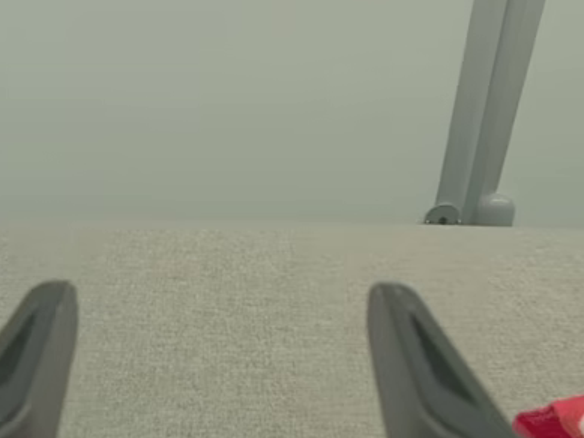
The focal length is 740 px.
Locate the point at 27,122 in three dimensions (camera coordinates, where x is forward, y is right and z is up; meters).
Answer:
(0.695, -0.255, 0.094)

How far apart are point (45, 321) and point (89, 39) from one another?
62.4 cm

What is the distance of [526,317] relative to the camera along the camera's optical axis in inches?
14.12

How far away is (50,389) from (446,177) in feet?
2.35

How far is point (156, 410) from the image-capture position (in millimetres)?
276

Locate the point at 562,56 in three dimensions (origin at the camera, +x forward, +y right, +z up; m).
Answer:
(0.737, 0.252, 0.152)

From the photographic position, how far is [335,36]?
0.69m

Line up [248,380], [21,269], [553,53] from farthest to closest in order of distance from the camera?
1. [553,53]
2. [21,269]
3. [248,380]

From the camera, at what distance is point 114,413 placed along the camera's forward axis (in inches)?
10.74

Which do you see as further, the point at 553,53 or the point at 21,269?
the point at 553,53

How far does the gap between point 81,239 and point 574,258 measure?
0.27 meters

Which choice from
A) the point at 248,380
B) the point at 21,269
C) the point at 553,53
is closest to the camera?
the point at 248,380

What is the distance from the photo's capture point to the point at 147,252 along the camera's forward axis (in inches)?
15.53

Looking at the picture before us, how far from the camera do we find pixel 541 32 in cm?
72.4

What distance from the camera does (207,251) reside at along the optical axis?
39.9 centimetres

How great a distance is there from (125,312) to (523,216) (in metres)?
0.58

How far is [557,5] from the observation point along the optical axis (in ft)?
2.34

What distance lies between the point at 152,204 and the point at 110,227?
0.33 metres

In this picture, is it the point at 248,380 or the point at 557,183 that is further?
the point at 557,183

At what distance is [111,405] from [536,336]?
19.2cm

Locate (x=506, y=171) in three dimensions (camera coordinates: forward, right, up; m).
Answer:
(0.789, 0.217, 0.047)

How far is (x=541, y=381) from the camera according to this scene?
31.2 centimetres
